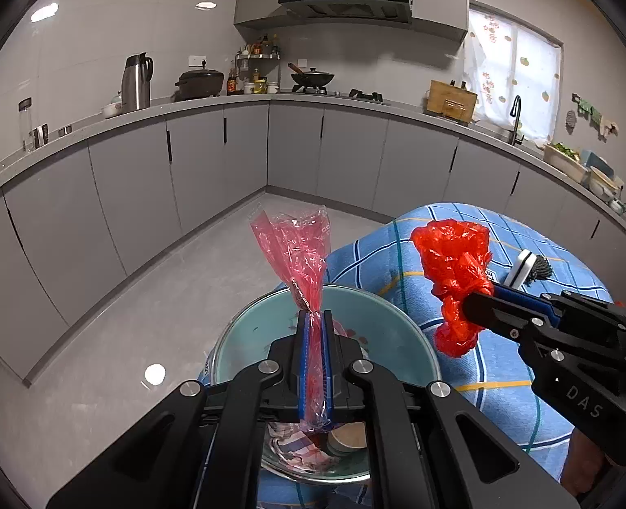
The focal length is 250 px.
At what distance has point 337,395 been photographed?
0.069 metres

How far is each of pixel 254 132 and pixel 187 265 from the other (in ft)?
3.100

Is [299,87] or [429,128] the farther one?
[299,87]

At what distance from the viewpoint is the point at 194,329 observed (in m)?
0.881

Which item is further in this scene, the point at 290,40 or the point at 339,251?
the point at 290,40

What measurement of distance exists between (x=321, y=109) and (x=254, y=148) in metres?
0.506

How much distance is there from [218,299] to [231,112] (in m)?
1.018

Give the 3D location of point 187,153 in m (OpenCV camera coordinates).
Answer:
(-0.614, -0.493, 1.049)

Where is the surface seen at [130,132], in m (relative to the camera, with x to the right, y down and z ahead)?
(-0.718, -0.482, 0.705)

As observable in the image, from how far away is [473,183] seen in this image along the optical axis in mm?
1224

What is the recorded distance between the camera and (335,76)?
1.655 metres

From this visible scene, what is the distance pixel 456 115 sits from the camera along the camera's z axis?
1.391 metres

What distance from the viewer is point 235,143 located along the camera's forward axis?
1.344 meters

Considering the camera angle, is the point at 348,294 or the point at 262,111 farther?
the point at 262,111

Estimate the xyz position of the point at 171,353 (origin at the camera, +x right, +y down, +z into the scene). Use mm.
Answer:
(-528, 368, 774)

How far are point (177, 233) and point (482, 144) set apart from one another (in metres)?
1.750

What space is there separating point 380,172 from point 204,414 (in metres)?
1.565

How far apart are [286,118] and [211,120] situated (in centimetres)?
57.2

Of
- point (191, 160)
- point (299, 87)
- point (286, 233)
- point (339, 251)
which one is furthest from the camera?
point (299, 87)

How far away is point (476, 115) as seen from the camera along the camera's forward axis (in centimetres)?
138.9

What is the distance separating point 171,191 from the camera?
1.044 meters

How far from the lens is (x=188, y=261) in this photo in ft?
3.892

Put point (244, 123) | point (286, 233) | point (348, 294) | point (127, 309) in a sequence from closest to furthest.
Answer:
point (286, 233) → point (348, 294) → point (127, 309) → point (244, 123)
